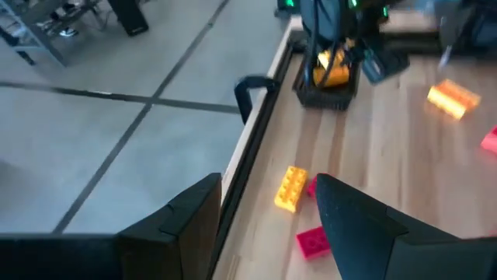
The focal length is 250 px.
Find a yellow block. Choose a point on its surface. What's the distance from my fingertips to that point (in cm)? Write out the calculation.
Where the fingertips would meet: at (273, 186), depth ~ 11.0 cm
Yellow block: at (287, 197), depth ~ 37.7 cm
Ahead = object depth - fingertip depth = 37.7 - 11.0 = 26.7 cm
Right of the fingertips ~ 4.6 cm
Down from the fingertips ~ 6.4 cm
Straight-line distance = sqrt(ahead**2 + right**2 + down**2) = sqrt(26.7**2 + 4.6**2 + 6.4**2) = 27.8 cm
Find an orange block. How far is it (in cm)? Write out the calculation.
Pixel: (451, 97)
Opposite edges: (445, 111), (460, 86)
Apparent size = sqrt((460 - 445)**2 + (111 - 86)**2) = 29 px
True size ~ 4.9 cm
Distance from the camera = focal length * true size / apparent size = 250 * 4.9 / 29 = 42.2 cm
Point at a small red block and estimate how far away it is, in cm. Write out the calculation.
Pixel: (311, 239)
Opposite edges: (309, 230), (318, 256)
Apparent size = sqrt((318 - 309)**2 + (256 - 230)**2) = 28 px
True size ~ 3.4 cm
Distance from the camera = focal length * true size / apparent size = 250 * 3.4 / 28 = 30.4 cm
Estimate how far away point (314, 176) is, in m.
0.41
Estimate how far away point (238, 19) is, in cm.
269.4
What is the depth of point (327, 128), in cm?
46.6
